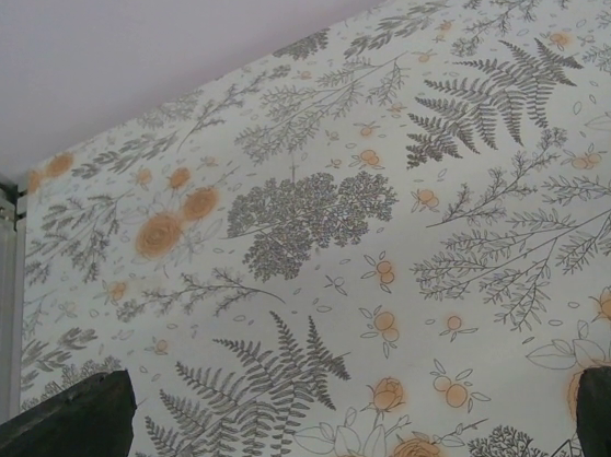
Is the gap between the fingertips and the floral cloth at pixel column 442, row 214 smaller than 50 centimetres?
yes
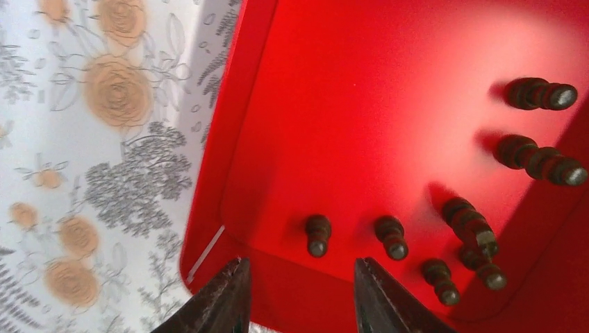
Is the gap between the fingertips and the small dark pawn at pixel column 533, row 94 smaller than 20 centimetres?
yes
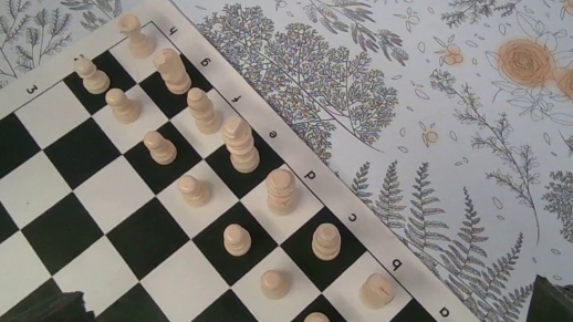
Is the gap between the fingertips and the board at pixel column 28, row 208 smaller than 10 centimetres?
no
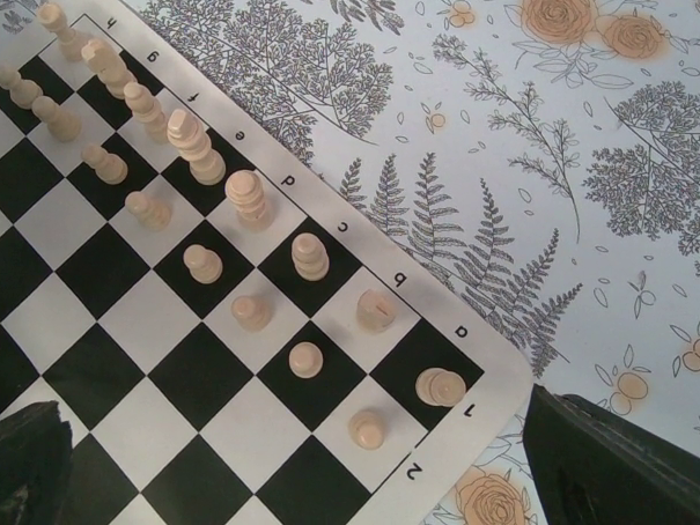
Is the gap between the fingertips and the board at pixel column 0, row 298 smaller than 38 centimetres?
yes
